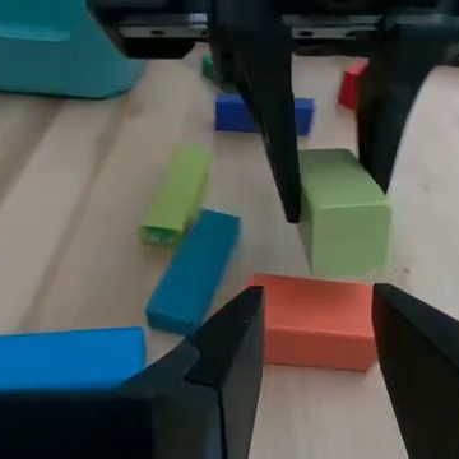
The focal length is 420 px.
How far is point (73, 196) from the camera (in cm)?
25.0
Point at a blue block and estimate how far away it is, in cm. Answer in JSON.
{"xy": [179, 305], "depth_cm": 18.9}
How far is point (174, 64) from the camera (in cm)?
39.0
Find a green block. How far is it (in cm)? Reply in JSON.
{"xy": [346, 208], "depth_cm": 14.6}
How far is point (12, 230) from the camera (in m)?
0.226
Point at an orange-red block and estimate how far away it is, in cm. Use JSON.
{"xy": [318, 310], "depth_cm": 17.7}
